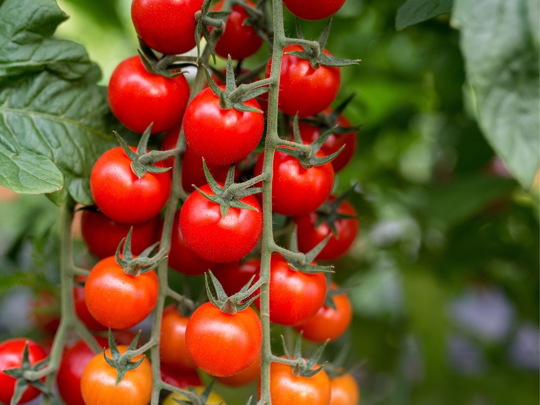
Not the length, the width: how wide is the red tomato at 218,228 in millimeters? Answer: 29 millimetres
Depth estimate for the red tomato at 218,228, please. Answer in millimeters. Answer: 285 millimetres
